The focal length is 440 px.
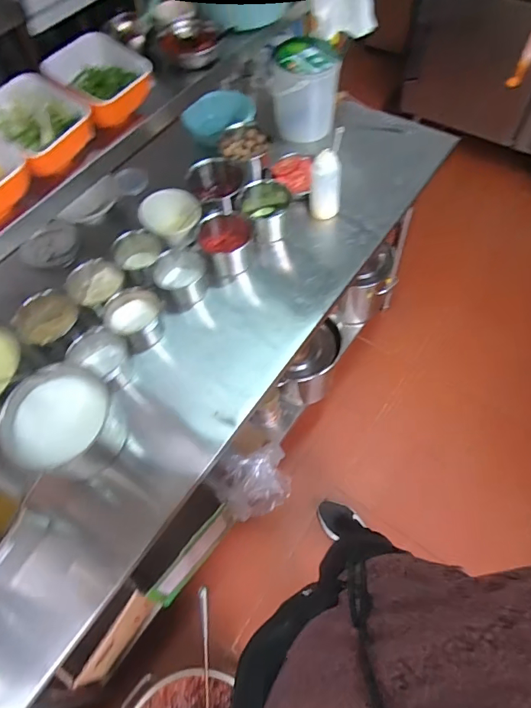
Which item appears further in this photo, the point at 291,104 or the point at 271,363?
the point at 291,104

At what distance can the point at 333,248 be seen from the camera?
1.18 metres

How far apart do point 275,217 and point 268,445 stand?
62.4cm

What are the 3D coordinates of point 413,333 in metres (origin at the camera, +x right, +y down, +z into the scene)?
(0.607, -0.086, 1.821)

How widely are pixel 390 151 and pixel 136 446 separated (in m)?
1.12

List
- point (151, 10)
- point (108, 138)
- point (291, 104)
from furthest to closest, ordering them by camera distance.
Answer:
1. point (291, 104)
2. point (151, 10)
3. point (108, 138)

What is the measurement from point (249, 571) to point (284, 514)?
0.708 ft

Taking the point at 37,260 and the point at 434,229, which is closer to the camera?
the point at 37,260

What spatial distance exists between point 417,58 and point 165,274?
75.39 inches

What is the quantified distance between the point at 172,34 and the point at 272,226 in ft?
1.57

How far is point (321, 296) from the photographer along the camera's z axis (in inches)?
39.74

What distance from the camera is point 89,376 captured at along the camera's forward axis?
2.806ft

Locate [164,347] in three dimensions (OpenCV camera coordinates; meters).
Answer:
(-0.240, -0.015, 1.045)

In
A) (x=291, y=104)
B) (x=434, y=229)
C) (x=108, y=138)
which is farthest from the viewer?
(x=434, y=229)

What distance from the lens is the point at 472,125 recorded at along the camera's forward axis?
7.121 feet

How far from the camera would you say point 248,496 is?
47.06 inches

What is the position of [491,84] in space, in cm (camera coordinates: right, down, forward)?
(102.2, -121.7, 199.9)

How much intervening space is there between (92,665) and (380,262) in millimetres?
1417

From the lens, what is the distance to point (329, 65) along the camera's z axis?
1.16 m

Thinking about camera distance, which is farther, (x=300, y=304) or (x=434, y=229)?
(x=434, y=229)

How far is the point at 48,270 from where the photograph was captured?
3.905ft

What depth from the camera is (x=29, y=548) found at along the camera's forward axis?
801 mm

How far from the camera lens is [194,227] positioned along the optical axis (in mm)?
1060
